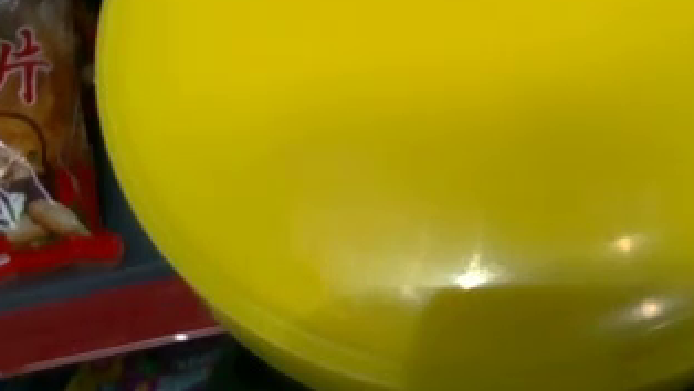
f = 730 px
Q: What depth does the camera see pixel (32, 314) at (inches)?
A: ~16.6 inches
Q: how far is pixel (32, 314) from pixel (16, 301) in real life
Give it in inches.
A: ~0.5 inches
Q: How far away from the viewer does pixel (58, 316) sit (inches)?
A: ~16.6 inches
